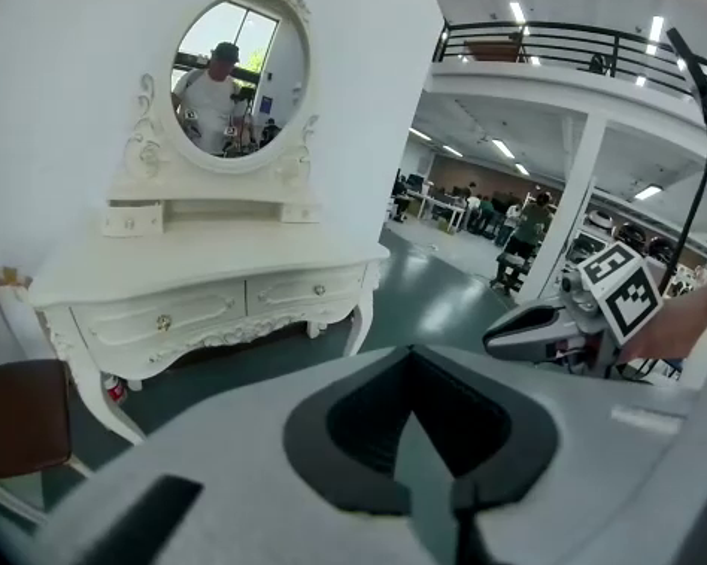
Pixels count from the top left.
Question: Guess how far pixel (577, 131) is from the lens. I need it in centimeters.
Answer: 195.3 cm

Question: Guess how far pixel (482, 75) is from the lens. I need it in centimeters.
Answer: 204.6 cm

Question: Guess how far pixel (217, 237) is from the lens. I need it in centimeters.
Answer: 61.2 cm

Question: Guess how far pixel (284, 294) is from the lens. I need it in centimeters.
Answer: 65.1 cm

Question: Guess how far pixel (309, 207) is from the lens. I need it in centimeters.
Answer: 85.9 cm

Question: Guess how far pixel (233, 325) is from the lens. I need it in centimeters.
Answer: 60.1 cm

